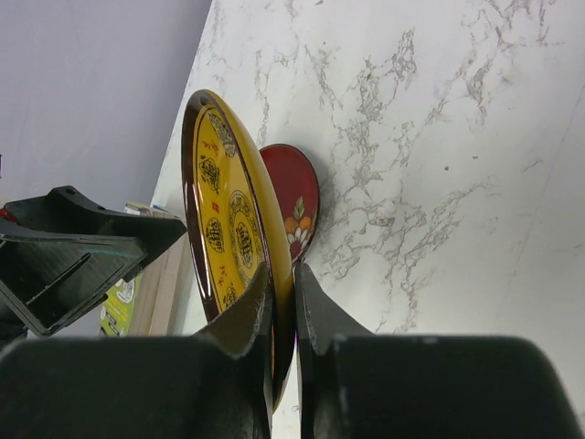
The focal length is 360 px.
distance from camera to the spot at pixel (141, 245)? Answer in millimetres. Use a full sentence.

The estimated depth of the spot at pixel (141, 245) from the camera is 229 millimetres.

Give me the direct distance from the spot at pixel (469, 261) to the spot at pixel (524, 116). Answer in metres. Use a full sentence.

The estimated distance from the spot at pixel (524, 116) to the spot at pixel (469, 261) is 0.114 metres.

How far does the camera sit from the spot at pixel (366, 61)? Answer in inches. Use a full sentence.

From where the picture was taken, the spot at pixel (366, 61) is about 14.6 inches away.

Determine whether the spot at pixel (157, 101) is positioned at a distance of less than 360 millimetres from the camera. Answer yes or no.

No

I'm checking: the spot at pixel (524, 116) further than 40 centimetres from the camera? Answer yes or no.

No

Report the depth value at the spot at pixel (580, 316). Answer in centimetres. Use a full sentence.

In this image, the depth of the spot at pixel (580, 316) is roughly 22.0 centimetres.

